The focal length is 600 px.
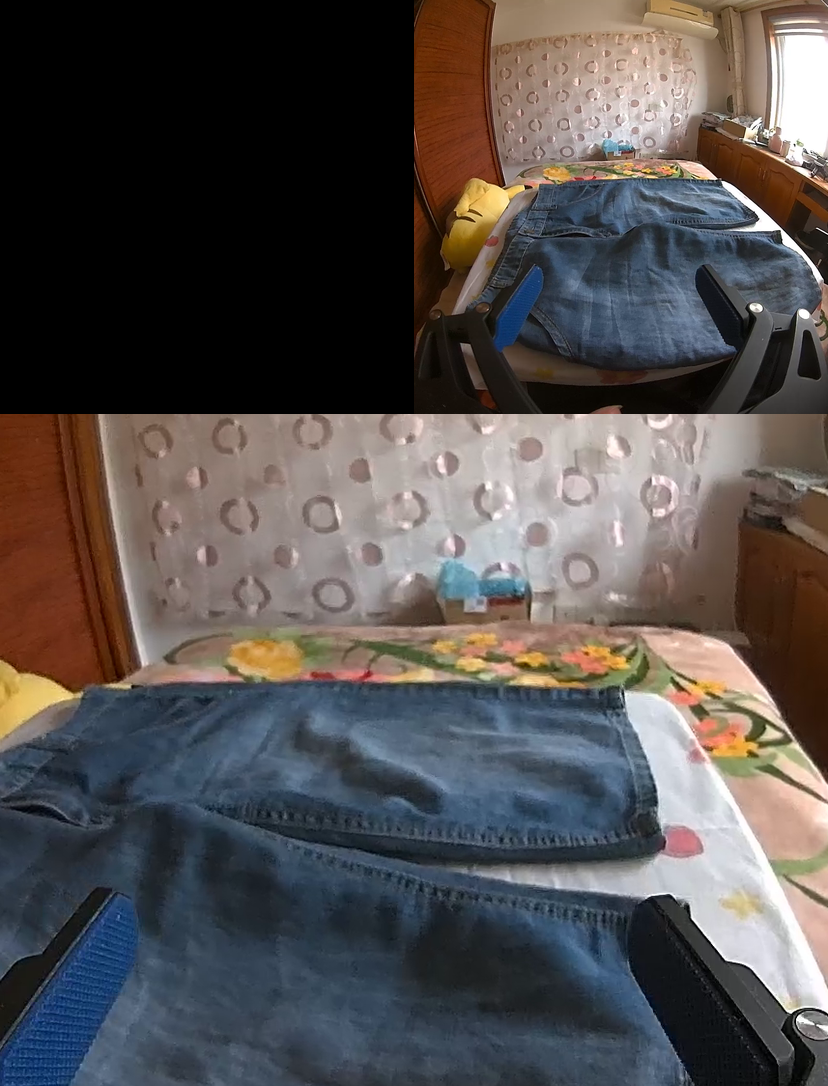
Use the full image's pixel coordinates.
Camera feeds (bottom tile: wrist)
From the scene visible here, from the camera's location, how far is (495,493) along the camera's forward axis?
1940 mm

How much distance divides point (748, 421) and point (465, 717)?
6.667 feet

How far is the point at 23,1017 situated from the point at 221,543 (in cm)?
227.8

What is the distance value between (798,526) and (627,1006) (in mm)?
1892

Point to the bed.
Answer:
(784,884)

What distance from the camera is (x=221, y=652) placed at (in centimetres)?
143.9

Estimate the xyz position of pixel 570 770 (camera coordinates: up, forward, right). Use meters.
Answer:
(-0.015, 0.410, 0.110)

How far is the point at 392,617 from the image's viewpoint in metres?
2.181

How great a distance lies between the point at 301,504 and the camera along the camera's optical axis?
1993mm

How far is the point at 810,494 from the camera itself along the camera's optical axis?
1.415 meters

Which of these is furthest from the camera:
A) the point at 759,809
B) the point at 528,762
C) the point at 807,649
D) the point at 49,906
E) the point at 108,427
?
the point at 108,427

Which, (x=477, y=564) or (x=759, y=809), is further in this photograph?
(x=477, y=564)

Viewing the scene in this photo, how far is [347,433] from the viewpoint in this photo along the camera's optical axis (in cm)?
185.7

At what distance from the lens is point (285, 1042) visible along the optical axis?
0.730 feet

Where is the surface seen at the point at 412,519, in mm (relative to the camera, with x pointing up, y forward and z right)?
(815, 2004, -1)

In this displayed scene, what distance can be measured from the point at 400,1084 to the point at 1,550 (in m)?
1.217

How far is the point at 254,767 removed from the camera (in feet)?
1.438

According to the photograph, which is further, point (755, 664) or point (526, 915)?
point (755, 664)
